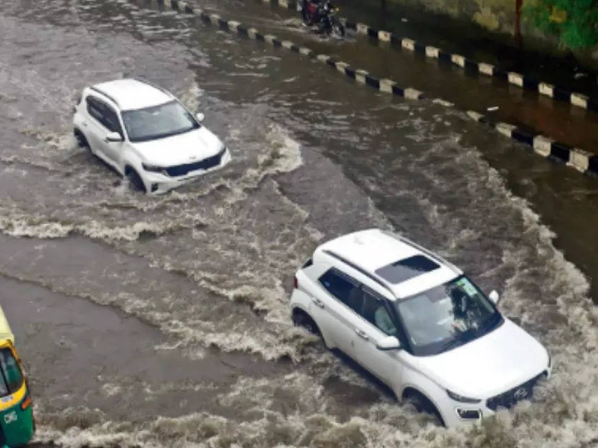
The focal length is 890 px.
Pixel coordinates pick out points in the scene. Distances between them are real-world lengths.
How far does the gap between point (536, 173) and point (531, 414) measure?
6769mm

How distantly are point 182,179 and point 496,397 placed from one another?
788 centimetres

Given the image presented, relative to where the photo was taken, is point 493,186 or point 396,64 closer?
point 493,186

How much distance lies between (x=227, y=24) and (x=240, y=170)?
10301 mm

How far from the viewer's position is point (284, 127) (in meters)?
18.2

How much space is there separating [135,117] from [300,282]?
6130 mm

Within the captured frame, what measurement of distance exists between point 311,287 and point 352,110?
8394 mm

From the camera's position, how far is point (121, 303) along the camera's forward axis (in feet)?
41.7

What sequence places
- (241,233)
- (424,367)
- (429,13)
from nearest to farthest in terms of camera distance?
(424,367), (241,233), (429,13)

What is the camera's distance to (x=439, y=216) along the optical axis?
47.7 ft

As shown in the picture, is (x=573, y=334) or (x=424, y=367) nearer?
(x=424, y=367)

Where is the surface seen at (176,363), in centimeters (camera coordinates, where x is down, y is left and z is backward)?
(178, 156, -1128)

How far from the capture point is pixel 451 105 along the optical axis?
18464 mm

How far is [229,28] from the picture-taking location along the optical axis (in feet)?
83.2

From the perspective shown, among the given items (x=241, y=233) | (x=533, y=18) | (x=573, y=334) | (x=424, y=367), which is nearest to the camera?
(x=424, y=367)

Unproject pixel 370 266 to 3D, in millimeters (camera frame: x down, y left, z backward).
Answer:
(508, -844, -10603)

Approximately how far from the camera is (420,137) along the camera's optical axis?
17239mm

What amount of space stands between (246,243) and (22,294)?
11.6 ft

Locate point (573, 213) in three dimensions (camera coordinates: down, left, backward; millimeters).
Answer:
(-166, -4310, -14220)

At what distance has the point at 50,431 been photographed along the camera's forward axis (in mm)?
9929

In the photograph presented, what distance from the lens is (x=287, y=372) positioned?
1098 centimetres

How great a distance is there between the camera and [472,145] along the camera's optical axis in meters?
16.7

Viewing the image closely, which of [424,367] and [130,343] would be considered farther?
[130,343]
